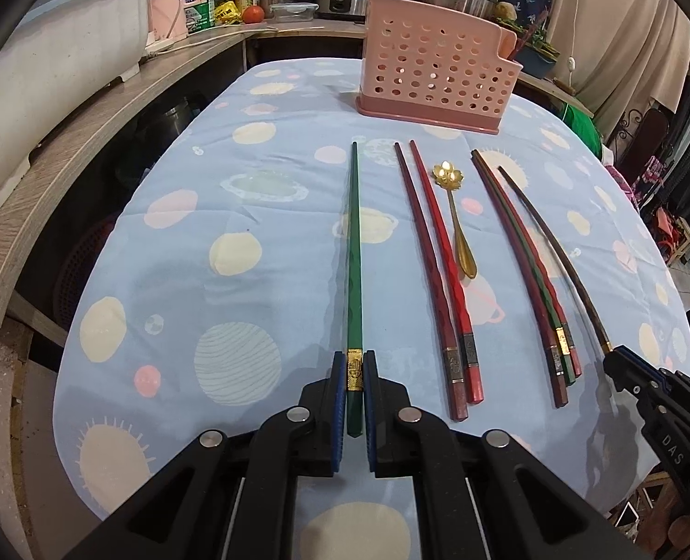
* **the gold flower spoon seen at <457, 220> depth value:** 200 millimetres.
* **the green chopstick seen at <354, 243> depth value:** 173 millimetres.
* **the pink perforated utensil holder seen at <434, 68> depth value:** 229 millimetres.
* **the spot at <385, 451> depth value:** 65 millimetres.
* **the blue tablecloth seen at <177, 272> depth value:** 162 millimetres.
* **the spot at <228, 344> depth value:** 141 millimetres.
